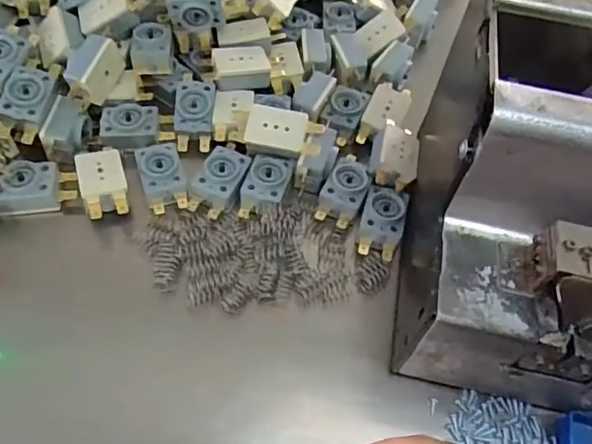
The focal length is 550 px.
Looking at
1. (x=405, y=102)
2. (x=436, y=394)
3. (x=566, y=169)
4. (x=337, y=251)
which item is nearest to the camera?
(x=566, y=169)

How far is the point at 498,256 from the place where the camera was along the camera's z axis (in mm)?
253

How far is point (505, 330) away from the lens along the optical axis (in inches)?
9.23

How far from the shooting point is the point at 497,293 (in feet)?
0.797

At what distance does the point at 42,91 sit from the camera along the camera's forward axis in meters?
0.348

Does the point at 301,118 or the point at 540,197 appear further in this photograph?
the point at 301,118

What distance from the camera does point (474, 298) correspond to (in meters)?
0.241

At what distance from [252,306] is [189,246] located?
0.052 m

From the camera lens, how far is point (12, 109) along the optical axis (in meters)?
0.341

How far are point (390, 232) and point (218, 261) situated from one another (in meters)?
0.105

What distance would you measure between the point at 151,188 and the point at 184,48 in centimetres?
12.2

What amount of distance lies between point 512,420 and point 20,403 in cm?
25.3

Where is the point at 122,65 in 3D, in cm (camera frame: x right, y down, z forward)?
(-11.9, -10.7, 37.6)

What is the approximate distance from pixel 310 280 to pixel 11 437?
6.75 inches

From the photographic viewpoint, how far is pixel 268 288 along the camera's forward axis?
0.316m

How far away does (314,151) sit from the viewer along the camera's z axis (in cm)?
35.3

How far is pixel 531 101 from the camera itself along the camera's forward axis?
8.60 inches

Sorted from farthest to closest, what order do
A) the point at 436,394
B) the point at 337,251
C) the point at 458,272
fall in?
the point at 337,251 → the point at 436,394 → the point at 458,272

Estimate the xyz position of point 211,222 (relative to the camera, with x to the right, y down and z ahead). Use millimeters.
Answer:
(-52, 0, 341)

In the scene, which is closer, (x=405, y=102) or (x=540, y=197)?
(x=540, y=197)

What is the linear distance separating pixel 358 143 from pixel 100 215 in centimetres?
17.7

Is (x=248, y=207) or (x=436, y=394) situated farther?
(x=248, y=207)

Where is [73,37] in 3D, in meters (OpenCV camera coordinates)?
(-0.149, -0.123, 0.368)
